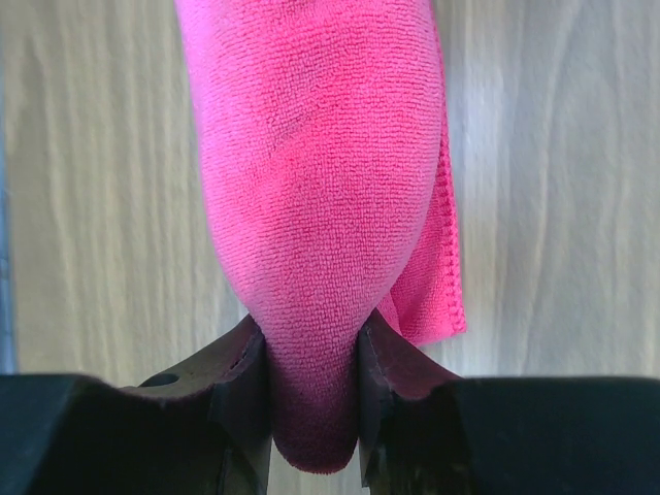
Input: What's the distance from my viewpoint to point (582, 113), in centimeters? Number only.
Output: 14.6
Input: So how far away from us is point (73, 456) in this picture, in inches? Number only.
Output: 1.3
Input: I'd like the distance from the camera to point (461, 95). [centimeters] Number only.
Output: 15.2
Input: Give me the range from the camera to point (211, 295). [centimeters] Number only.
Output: 17.5
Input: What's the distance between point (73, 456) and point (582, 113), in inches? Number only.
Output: 6.8
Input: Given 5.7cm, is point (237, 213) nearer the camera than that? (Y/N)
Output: N
